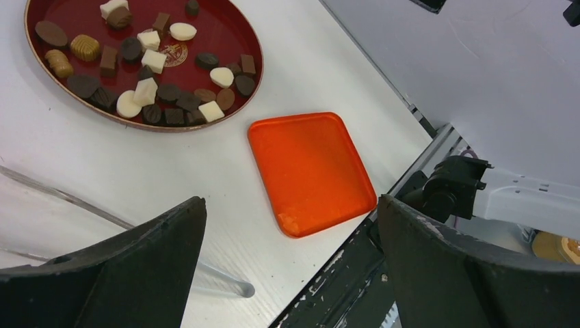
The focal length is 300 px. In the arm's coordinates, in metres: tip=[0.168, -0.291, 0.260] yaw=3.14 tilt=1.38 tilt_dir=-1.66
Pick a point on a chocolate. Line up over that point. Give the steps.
Chocolate: at (49, 31)
Where the gripper would land: (204, 268)
Gap right in the picture ~ -0.223 m
Gap up in the picture ~ 0.260 m
Picture right, in the arm's axes = (cos(yaw), sin(yaw)) = (cos(3.14), sin(3.14)) = (-1.000, 0.002)
Picture up, in the arm's axes = (-sin(yaw), cos(yaw)) = (-0.002, -1.000)
Move = gap right * picture right + gap up * picture up = -0.223 * (-1.000, 0.002) + 0.260 * (-0.002, -1.000) = (0.222, -0.260) m
New position = tip + move = (0.168, -0.291) + (0.222, -0.260) = (0.390, -0.551) m
Length of the move = sqrt(0.222**2 + (-0.260)**2) = 0.342 m
Lined up before moving (within 0.02 m)? 0.342 >= 0.02, so no
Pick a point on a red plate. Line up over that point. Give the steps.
Red plate: at (226, 37)
Where the gripper would land: (204, 268)
Gap right in the picture ~ -0.014 m, after correcting for the viewing angle (in raw pixels, the point is right of the landing spot)
Gap up in the picture ~ 0.368 m
Picture right, in the arm's axes = (cos(yaw), sin(yaw)) = (cos(3.14), sin(3.14)) = (-1.000, 0.002)
Picture up, in the arm's axes = (-sin(yaw), cos(yaw)) = (-0.002, -1.000)
Move = gap right * picture right + gap up * picture up = -0.014 * (-1.000, 0.002) + 0.368 * (-0.002, -1.000) = (0.013, -0.368) m
New position = tip + move = (0.168, -0.291) + (0.013, -0.368) = (0.181, -0.659) m
Length of the move = sqrt(0.013**2 + (-0.368)**2) = 0.368 m
Lined up before moving (within 0.02 m)? 0.368 >= 0.02, so no
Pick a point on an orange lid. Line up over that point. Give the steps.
Orange lid: at (314, 178)
Where the gripper would land: (204, 268)
Gap right in the picture ~ 0.152 m
Gap up in the picture ~ 0.144 m
Picture right, in the arm's axes = (cos(yaw), sin(yaw)) = (cos(3.14), sin(3.14)) = (-1.000, 0.002)
Picture up, in the arm's axes = (-sin(yaw), cos(yaw)) = (-0.002, -1.000)
Move = gap right * picture right + gap up * picture up = 0.152 * (-1.000, 0.002) + 0.144 * (-0.002, -1.000) = (-0.152, -0.144) m
New position = tip + move = (0.168, -0.291) + (-0.152, -0.144) = (0.016, -0.435) m
Length of the move = sqrt((-0.152)**2 + (-0.144)**2) = 0.209 m
Lined up before moving (within 0.02 m)? 0.209 >= 0.02, so no
